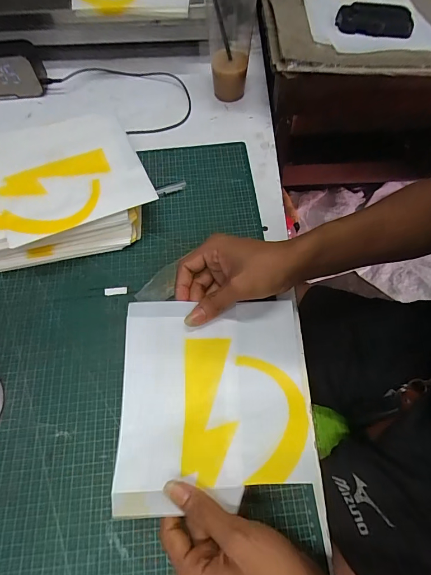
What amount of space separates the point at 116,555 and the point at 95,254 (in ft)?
1.065

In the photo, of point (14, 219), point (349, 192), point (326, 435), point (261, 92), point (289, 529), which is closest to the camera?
point (289, 529)

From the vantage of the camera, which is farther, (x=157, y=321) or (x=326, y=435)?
(x=326, y=435)

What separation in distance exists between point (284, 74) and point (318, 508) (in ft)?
1.740

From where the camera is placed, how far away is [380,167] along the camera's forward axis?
1.071 metres

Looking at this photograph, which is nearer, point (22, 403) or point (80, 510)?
point (80, 510)

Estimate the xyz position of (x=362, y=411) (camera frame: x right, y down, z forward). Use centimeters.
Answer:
(20.0, 16.8, 48.2)

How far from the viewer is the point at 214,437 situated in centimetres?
32.0

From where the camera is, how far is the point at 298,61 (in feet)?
1.587

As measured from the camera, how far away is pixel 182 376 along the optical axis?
1.130 ft

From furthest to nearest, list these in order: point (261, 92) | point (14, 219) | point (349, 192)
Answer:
point (349, 192) > point (261, 92) > point (14, 219)

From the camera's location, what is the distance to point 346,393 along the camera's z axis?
0.485m

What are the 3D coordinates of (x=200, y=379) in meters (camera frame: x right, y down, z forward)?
(-0.015, 0.089, 0.346)

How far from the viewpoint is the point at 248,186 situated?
0.509m

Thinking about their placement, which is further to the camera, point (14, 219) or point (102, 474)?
point (14, 219)

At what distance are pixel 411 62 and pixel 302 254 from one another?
370mm

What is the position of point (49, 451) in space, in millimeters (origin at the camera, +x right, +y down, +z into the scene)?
(-167, 165, 356)

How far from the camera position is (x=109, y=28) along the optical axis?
0.600 metres

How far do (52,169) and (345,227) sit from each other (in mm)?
365

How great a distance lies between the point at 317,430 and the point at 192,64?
26.63 inches

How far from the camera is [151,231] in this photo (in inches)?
18.81

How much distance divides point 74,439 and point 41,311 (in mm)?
157

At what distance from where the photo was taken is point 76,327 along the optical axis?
417 mm
